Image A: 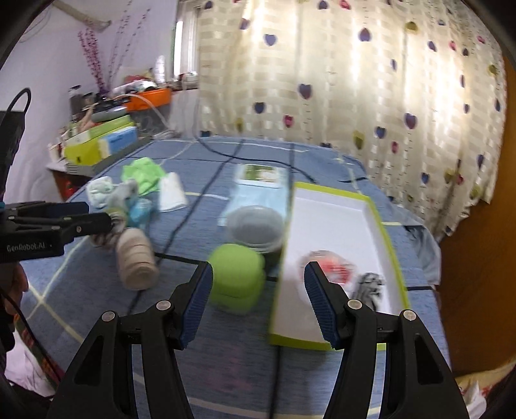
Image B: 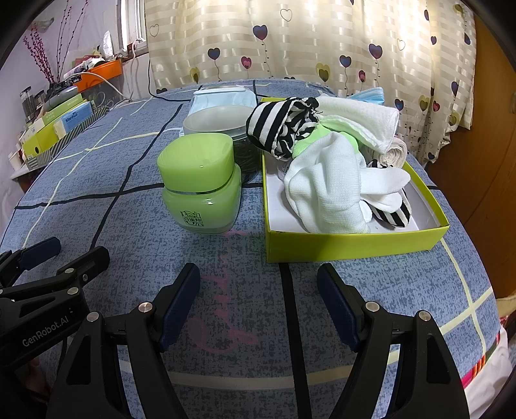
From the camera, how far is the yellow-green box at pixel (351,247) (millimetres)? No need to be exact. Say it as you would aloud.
One hundred ten millimetres.
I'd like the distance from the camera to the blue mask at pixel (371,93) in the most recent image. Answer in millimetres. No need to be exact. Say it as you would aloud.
One hundred sixty-four millimetres.
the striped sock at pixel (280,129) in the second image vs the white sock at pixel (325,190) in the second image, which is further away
The striped sock.
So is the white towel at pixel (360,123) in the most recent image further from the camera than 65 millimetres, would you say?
Yep.
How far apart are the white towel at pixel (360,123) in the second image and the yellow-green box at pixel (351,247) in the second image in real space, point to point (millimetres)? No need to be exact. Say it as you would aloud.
One hundred twenty millimetres.
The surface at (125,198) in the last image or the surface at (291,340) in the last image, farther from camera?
The surface at (125,198) in the last image.
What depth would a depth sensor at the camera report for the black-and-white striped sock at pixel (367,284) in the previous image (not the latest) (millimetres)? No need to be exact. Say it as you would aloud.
One hundred eighty-five millimetres.
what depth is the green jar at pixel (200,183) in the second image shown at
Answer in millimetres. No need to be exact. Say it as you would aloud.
One hundred nine millimetres.
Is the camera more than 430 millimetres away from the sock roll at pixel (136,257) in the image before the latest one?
Nope.
